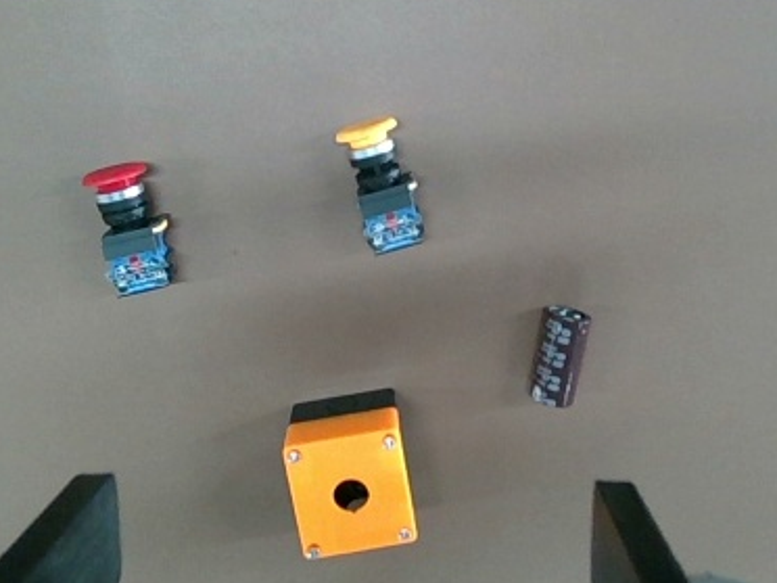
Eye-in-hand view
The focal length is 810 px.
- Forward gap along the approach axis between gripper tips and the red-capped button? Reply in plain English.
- Along the tool axis, the red-capped button sits beyond the tool tip by 332 mm.
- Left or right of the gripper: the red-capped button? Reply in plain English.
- With respect to the fingers, the red-capped button is located on the left.
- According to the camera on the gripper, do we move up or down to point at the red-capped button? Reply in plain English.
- Pointing the TCP at the red-capped button means moving it in the image up.
